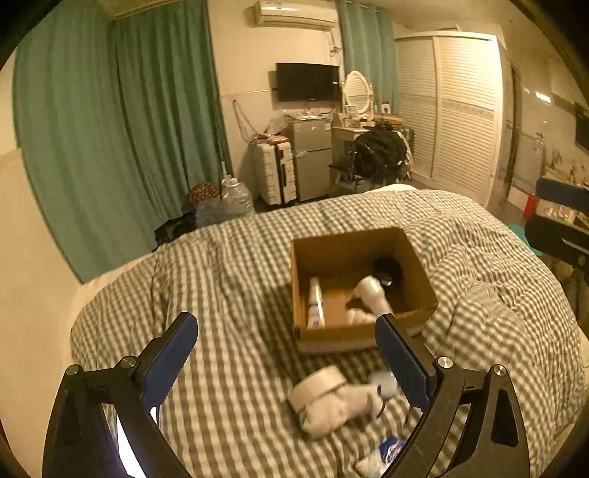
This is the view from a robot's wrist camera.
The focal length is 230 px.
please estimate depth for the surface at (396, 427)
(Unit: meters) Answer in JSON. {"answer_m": 0.226}
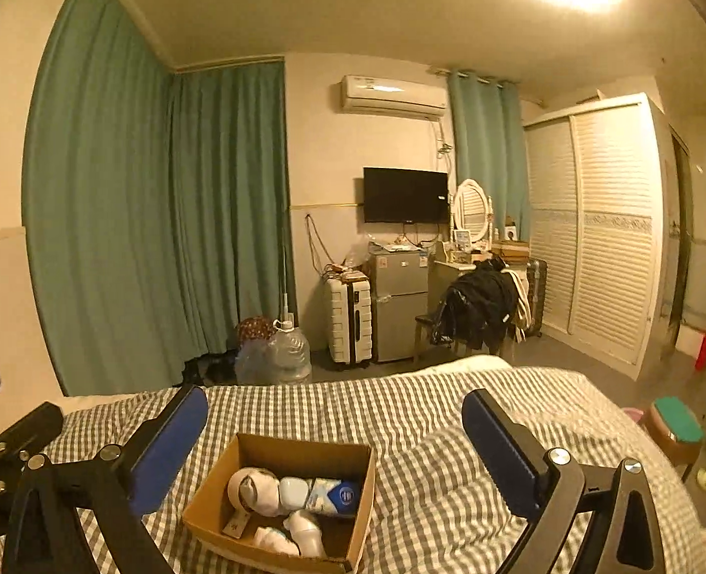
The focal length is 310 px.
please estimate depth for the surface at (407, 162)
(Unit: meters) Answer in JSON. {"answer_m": 2.372}
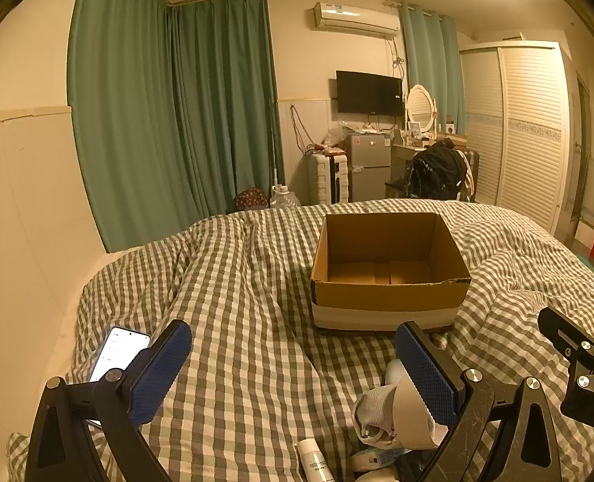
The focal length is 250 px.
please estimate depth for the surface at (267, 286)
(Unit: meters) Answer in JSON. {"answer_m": 0.426}
